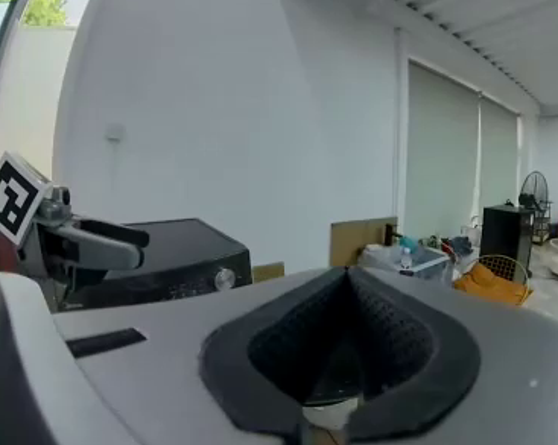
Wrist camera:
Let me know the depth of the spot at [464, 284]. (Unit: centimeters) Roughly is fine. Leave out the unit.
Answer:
140
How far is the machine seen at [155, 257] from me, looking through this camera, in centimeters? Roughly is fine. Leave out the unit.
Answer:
69
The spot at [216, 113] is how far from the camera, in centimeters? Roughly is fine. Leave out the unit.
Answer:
126
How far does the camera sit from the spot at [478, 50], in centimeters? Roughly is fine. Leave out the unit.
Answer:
151
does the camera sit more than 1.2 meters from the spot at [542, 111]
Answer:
yes
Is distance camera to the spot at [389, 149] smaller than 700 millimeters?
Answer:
no
